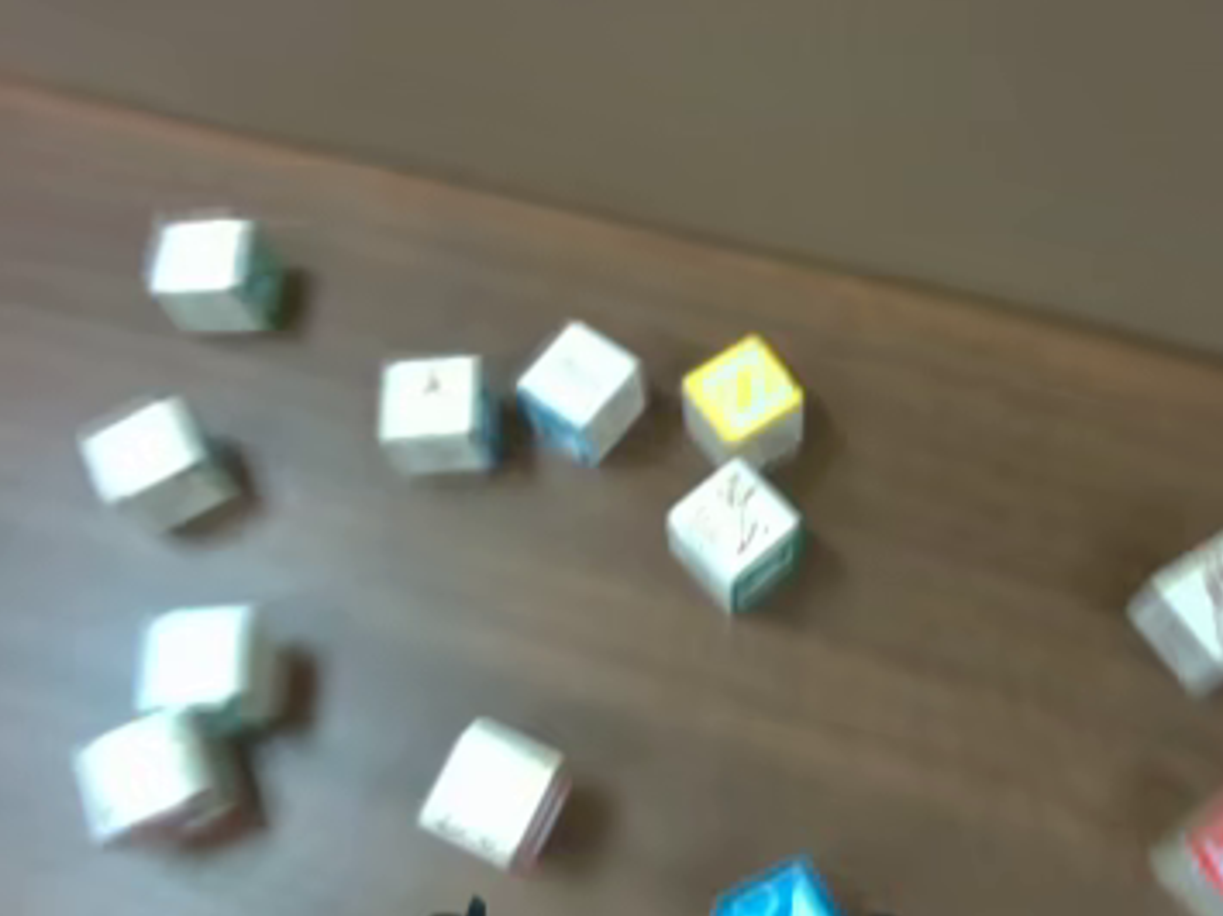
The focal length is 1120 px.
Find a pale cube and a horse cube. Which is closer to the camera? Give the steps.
Pale cube: pixel (156, 466), depth ≈ 37.3 cm
Horse cube: pixel (1214, 614), depth ≈ 32.8 cm
Depths: 32.8 < 37.3
Answer: horse cube
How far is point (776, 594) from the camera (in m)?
0.37
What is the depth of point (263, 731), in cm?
36.7
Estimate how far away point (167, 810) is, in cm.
33.0
